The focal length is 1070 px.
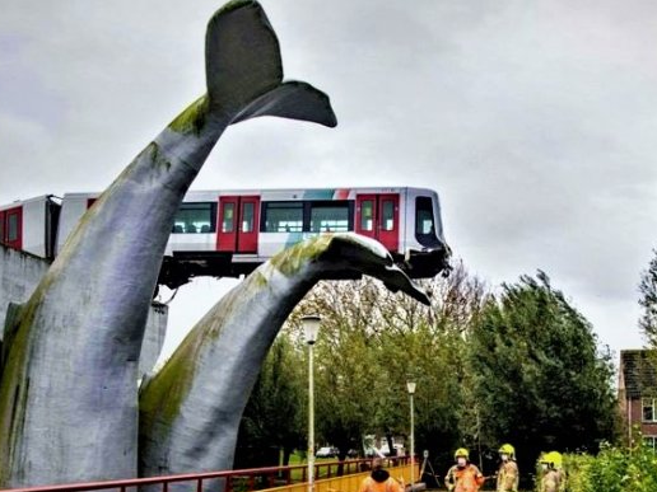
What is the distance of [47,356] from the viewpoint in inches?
598

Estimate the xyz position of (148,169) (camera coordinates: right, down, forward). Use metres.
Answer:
(-2.65, -1.13, 15.89)

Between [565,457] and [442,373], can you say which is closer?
[565,457]

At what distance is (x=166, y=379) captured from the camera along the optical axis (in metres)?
18.1

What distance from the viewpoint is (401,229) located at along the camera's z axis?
34553 millimetres

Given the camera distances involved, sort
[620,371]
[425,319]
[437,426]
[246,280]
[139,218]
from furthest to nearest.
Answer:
1. [620,371]
2. [425,319]
3. [437,426]
4. [246,280]
5. [139,218]

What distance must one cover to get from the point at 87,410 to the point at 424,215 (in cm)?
2075

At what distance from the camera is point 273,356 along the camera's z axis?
36159mm

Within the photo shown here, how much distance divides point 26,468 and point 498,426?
20.0 metres

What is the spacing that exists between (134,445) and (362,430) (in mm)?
25475

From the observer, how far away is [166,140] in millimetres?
15945

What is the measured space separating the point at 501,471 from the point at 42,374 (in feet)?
21.6

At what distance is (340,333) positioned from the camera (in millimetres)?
46002

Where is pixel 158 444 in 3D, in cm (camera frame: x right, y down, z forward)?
(-272, 318, 1730)

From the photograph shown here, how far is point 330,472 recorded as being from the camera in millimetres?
26055

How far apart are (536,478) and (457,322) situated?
28287 mm

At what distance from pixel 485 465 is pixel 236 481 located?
1841 centimetres

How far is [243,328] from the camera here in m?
18.0

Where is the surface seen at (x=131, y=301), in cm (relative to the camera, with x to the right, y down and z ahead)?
(-283, 81, 1559)

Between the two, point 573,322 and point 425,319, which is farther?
point 425,319

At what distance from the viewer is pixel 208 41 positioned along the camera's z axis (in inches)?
575

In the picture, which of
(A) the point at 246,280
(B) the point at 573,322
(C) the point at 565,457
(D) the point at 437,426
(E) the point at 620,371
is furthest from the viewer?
(E) the point at 620,371
